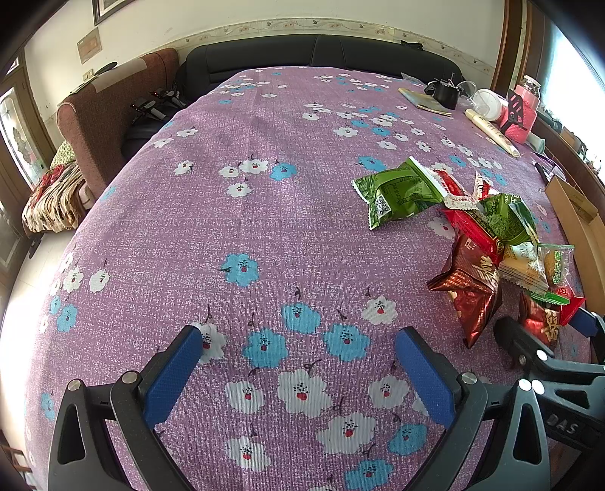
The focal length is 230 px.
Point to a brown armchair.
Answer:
[113, 113]

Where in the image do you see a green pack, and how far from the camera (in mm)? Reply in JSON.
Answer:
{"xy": [397, 192], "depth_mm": 145}

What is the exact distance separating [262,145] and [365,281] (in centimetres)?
16.6

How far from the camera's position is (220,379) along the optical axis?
9.9cm

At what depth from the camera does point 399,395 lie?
0.094 m

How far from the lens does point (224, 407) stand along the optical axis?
9.1 centimetres

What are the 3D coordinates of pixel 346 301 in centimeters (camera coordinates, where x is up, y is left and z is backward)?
(-2.3, -2.6, -12.4)

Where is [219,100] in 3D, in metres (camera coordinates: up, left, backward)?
(0.263, 0.131, -0.300)

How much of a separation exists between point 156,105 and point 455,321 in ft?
4.627

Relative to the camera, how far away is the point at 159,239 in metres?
0.145

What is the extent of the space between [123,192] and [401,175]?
0.810 ft

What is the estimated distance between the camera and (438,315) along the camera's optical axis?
118mm

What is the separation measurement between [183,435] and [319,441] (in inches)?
2.64

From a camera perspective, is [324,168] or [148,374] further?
[324,168]

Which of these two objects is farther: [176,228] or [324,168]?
[324,168]

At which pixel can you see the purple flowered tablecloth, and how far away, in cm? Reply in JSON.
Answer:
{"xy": [235, 211], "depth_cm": 16.0}

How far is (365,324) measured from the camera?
0.117 m

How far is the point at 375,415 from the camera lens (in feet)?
0.294

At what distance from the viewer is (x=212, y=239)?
146mm

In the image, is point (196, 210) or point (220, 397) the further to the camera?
point (196, 210)
